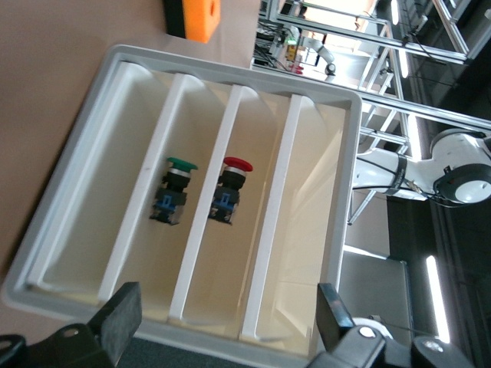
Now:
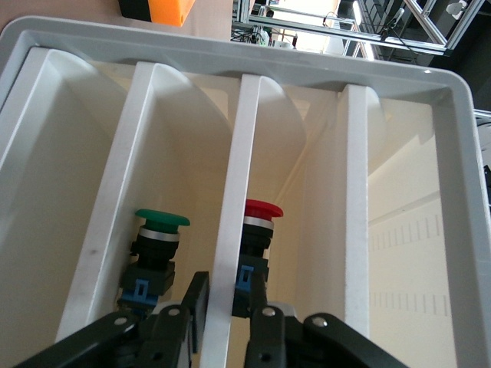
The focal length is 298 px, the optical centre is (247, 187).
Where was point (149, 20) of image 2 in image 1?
[185, 37]
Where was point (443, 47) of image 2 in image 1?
[464, 57]
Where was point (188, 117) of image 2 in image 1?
[203, 106]
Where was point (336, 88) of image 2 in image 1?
[289, 95]
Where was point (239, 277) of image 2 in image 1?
[221, 199]
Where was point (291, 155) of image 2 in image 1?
[270, 136]
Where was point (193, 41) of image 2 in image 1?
[207, 63]
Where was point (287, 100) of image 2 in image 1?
[261, 101]
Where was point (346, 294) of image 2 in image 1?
[269, 201]
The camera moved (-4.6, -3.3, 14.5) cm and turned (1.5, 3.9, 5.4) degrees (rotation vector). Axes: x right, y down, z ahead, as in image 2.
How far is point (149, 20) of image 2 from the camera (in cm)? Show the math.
In image 1: (185, 37)
Lens distortion: small
Without the rotation = (185, 37) rotated by (-1.5, -3.9, -5.4) degrees = (151, 51)
Parallax in y = 51 - 20 = 31 px
Pixels from centre = 51 - 187 = -136 px
Depth = (focal length * move down - pixels from centre * move ahead) / parallax = (298 * (-3.3) - (-136) * 14.5) / 31 = (-983.4 - (-1972)) / 31 = 988.6 / 31 = 31.9 cm
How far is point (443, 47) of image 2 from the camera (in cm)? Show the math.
In image 1: (464, 57)
Lens distortion: small
Without the rotation = (464, 57) rotated by (-1.5, -3.9, -5.4) degrees = (420, 54)
Parallax in x = 420 - 443 = -23 px
Pixels from centre = 420 - 247 = 173 px
Depth = (focal length * move right - pixels from centre * move ahead) / parallax = (298 * (-4.6) - 173 * 14.5) / (-23) = (-1370.8 - 2508.5) / (-23) = -3879.3 / (-23) = 168.7 cm
